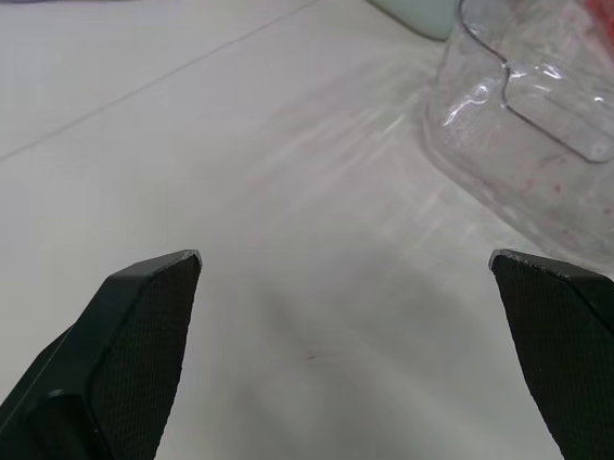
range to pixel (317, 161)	23.8 cm
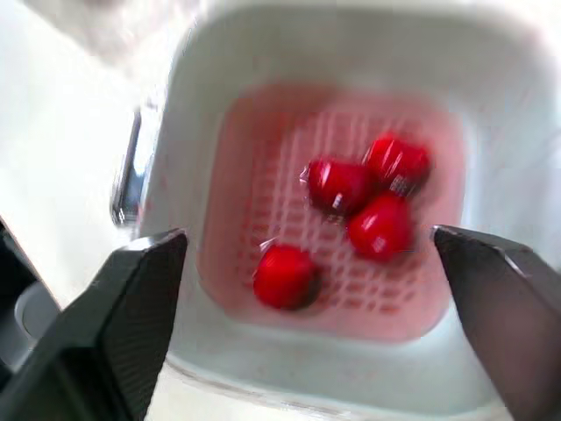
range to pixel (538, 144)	12.0 cm
